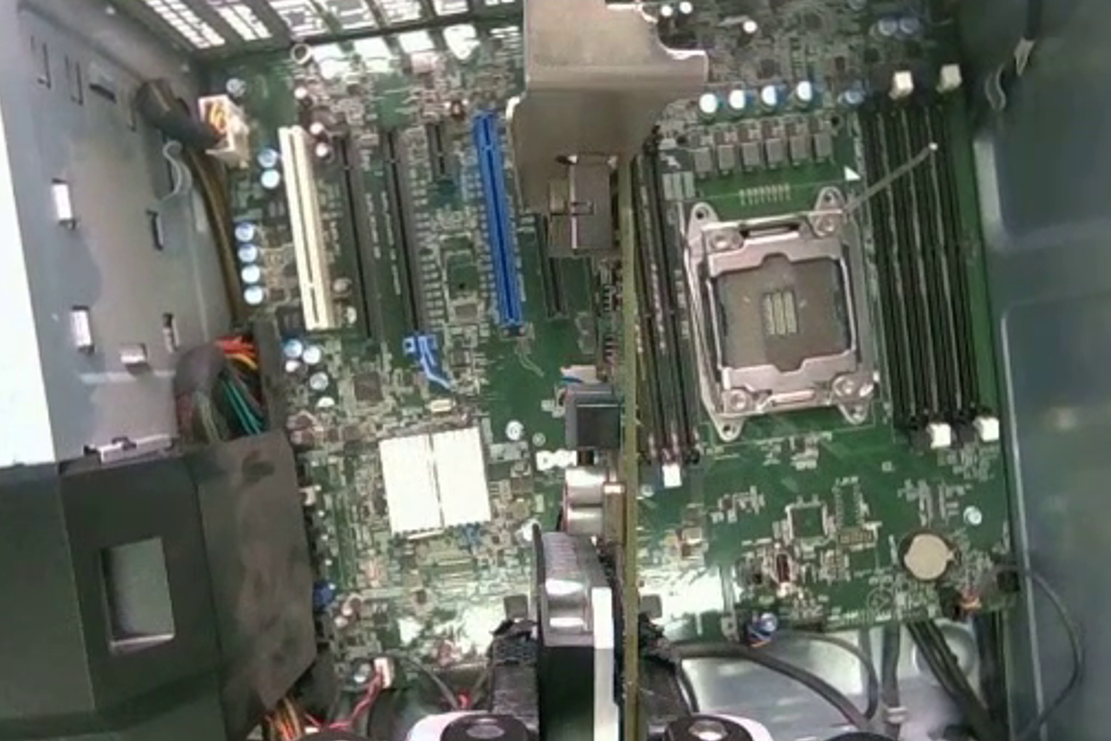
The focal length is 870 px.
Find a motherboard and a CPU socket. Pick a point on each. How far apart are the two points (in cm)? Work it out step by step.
Motherboard: at (821, 489), depth ≈ 38.0 cm
CPU socket: at (773, 280), depth ≈ 37.3 cm
Gap across the image ≈ 9.4 cm
Depth gap = 38.0 − 37.3 = 0.7 cm
Distance = √(gap across the image² + depth gap²) = √(9.4² + 0.7²) = 9.4 cm
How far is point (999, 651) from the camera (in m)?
0.393
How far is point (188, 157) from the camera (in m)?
0.349
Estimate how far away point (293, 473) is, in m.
0.356
